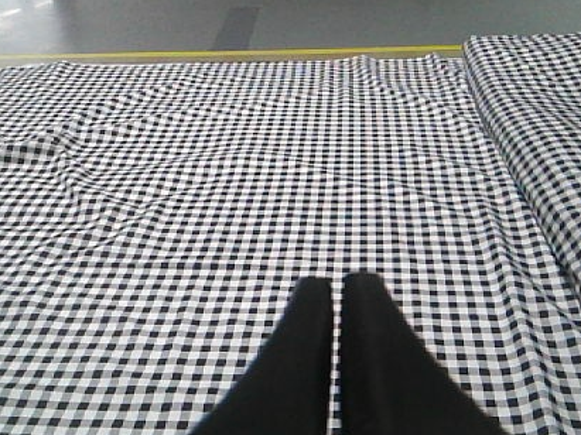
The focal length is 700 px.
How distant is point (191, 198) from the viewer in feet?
3.383

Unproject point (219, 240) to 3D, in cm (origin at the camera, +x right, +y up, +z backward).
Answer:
(-9.2, -3.0, -93.6)

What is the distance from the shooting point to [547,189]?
89.6cm

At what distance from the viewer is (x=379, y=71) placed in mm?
1433

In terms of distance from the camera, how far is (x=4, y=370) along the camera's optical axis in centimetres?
76.4

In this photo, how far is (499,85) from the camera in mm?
1200

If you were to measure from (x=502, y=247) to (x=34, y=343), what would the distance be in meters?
0.548

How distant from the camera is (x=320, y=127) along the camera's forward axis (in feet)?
3.972

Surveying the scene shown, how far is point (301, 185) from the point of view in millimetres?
1044

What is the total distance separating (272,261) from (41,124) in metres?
0.612

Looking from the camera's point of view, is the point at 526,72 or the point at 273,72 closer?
the point at 526,72

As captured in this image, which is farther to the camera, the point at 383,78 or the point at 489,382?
the point at 383,78

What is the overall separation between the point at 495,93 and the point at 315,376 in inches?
46.05

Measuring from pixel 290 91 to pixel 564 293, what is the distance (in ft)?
2.431

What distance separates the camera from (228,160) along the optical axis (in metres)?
1.124

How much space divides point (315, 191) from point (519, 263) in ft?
1.038

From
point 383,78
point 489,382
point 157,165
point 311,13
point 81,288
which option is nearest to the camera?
point 489,382

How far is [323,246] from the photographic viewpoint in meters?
0.909

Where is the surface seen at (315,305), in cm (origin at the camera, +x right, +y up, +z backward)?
(0.4, -1.3, -10.6)

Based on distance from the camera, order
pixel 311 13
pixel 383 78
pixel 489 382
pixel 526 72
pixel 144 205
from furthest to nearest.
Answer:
pixel 311 13
pixel 383 78
pixel 526 72
pixel 144 205
pixel 489 382

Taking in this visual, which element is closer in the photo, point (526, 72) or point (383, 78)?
point (526, 72)

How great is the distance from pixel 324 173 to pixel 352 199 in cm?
9.0

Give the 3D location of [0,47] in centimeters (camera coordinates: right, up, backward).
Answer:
(-136.8, 81.1, -336.9)
